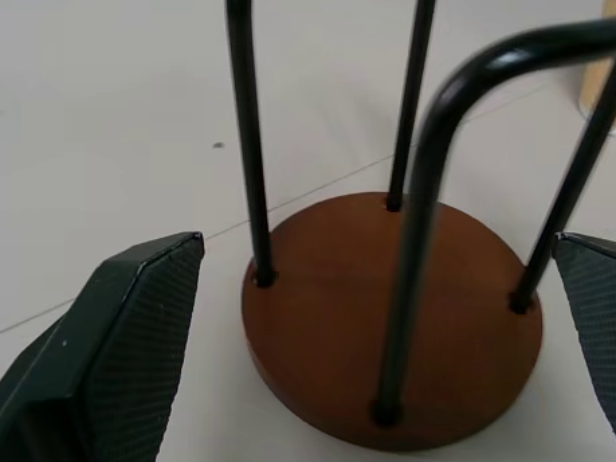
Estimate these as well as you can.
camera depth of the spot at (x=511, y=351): 17.2 cm
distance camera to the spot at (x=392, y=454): 16.3 cm
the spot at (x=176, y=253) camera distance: 9.0 cm
